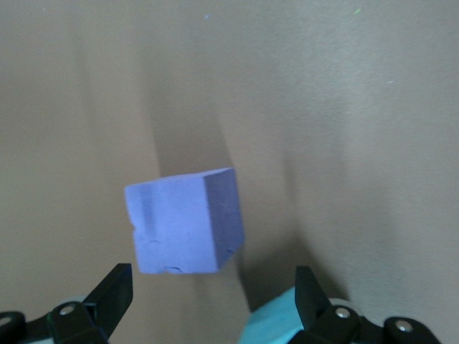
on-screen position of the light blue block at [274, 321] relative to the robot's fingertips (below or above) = Below.
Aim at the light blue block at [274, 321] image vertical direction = Down.
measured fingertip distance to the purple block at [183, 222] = 39 mm.
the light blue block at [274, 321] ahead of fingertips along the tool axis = 19 mm.
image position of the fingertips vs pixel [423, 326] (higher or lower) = Higher.
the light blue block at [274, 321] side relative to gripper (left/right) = Right.
